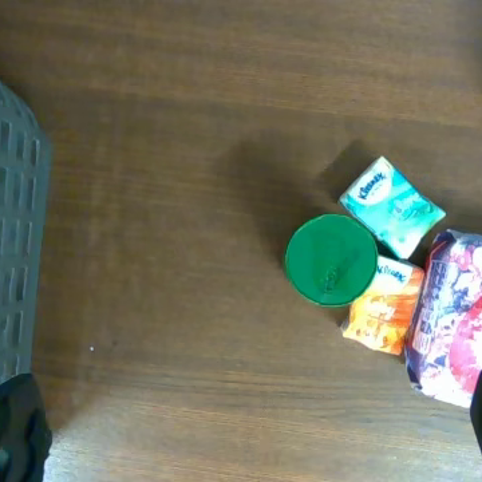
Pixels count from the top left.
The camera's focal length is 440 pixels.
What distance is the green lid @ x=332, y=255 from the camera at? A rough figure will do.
31 centimeters.

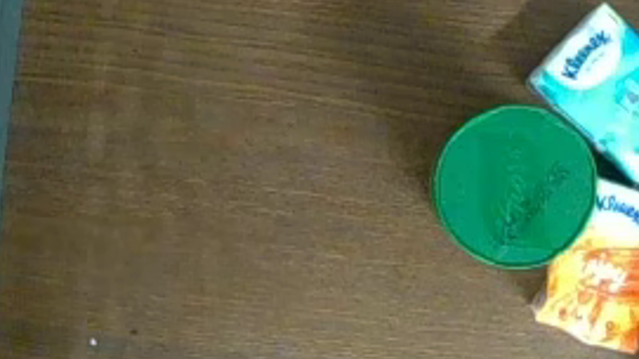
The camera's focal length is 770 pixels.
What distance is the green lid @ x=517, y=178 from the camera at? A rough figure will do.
31 centimeters.

